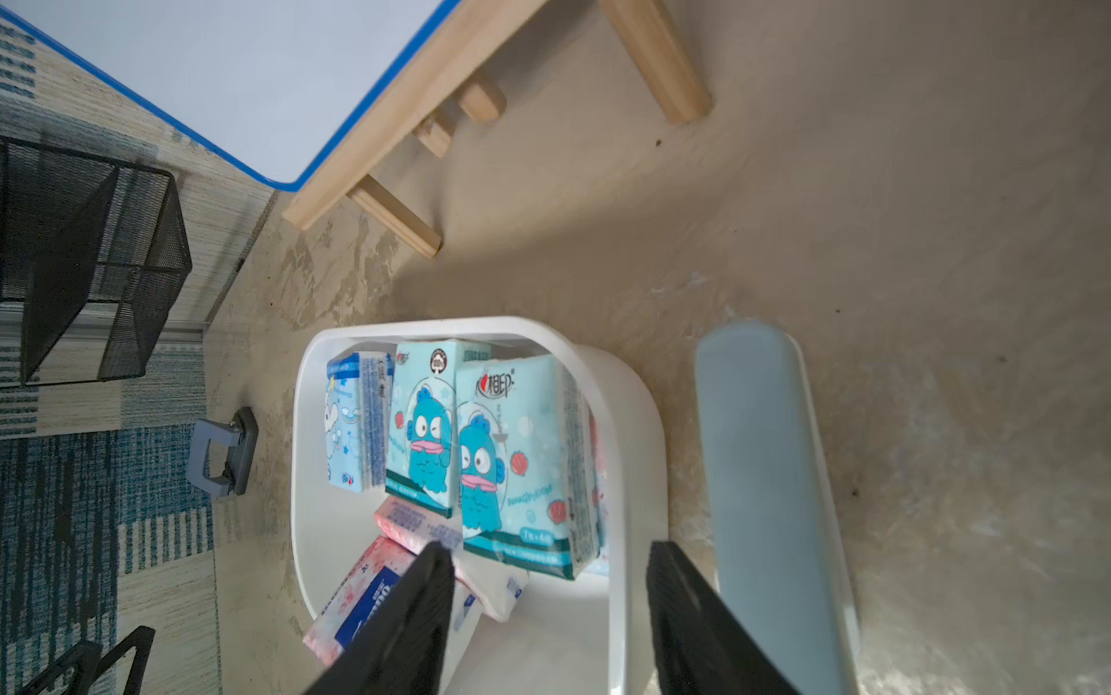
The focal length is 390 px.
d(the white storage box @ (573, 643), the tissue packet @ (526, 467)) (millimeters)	116
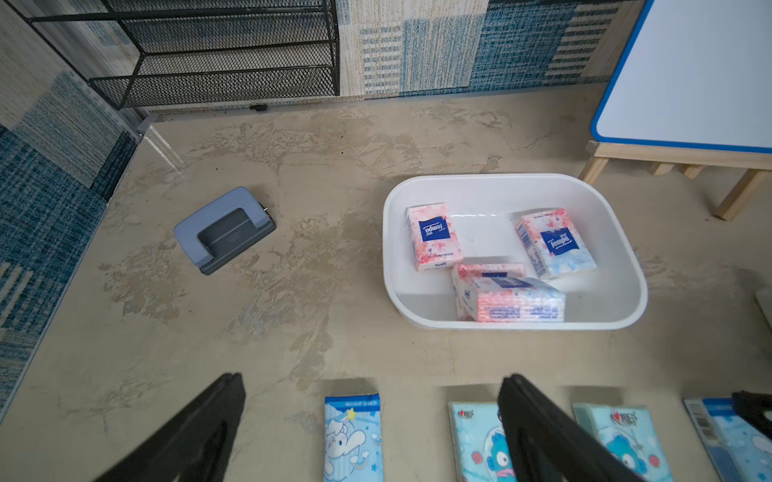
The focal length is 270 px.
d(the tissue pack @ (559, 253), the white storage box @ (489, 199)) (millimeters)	94
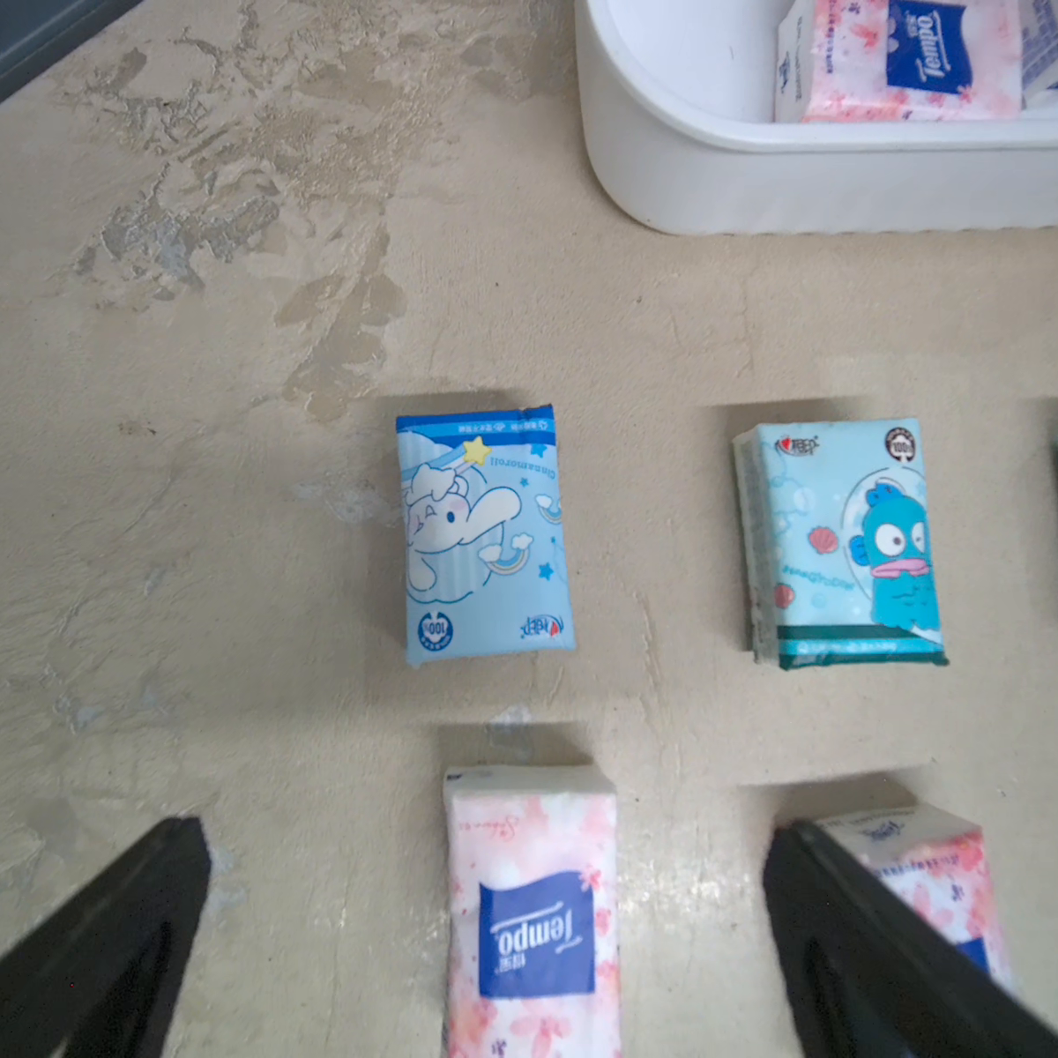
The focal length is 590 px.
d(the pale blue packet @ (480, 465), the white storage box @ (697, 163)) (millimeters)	100
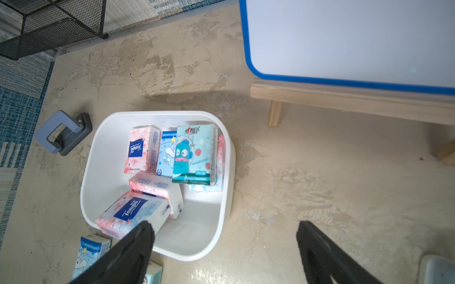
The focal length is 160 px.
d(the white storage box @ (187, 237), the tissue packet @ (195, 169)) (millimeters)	87
